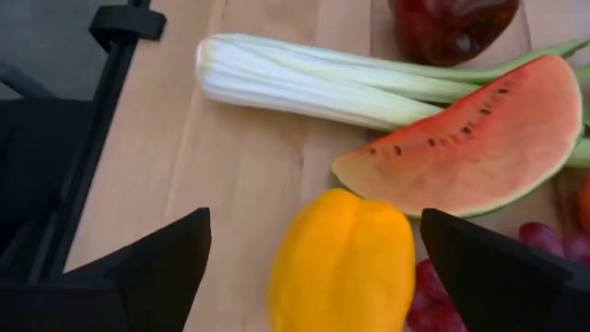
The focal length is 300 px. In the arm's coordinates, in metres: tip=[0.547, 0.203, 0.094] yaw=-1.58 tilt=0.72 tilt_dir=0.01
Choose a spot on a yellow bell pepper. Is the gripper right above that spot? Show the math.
Yellow bell pepper: pixel (341, 287)
Spot straight below the gripper: (317, 231)
Gap right in the picture ≈ 0.010 m
Gap up in the picture ≈ -0.023 m
Picture right, in the arm's axes = (cos(yaw), sin(yaw)) = (cos(-1.58), sin(-1.58)) = (-0.009, -1.000)
Picture up, in the arm's axes = (-sin(yaw), cos(yaw)) = (1.000, -0.009)
Move = gap right · picture right + gap up · picture up = 0.010 · (-0.009, -1.000) + (-0.023) · (1.000, -0.009) = (-0.023, -0.010) m
Target = tip + move = (0.547, 0.203) + (-0.023, -0.010) = (0.524, 0.193) m
Length of the move = √((-0.023)² + (-0.010)²) = 0.025 m
Lined up (within 0.02 m)? 0.025 ≥ 0.02, so no
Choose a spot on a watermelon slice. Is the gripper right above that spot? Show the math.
Watermelon slice: pixel (462, 161)
Spot straight below the gripper: (317, 231)
Gap right in the picture ≈ 0.087 m
Gap up in the picture ≈ 0.044 m
Picture right, in the arm's axes = (cos(yaw), sin(yaw)) = (cos(-1.58), sin(-1.58)) = (-0.009, -1.000)
Picture up, in the arm's axes = (-sin(yaw), cos(yaw)) = (1.000, -0.009)
Move = gap right · picture right + gap up · picture up = 0.087 · (-0.009, -1.000) + 0.044 · (1.000, -0.009) = (0.043, -0.087) m
Target = tip + move = (0.547, 0.203) + (0.043, -0.087) = (0.590, 0.116) m
Length of the move = √(0.043² + (-0.087)²) = 0.097 m
Lined up (within 0.02 m)? 0.097 ≥ 0.02, so no
